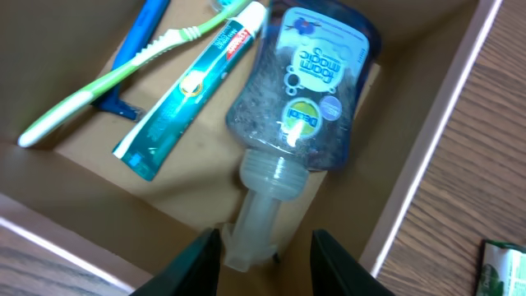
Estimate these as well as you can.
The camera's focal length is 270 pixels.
Q1. If the camera were rotated 180 degrees about its viewing axis, would the green toothbrush at 176,37 appear to the right of the gripper?
A) yes
B) no
A1. A

Q2. With x increasing rightward, is the step dx from the container at 112,220 to the image centre positive?
A) no
B) yes
A2. B

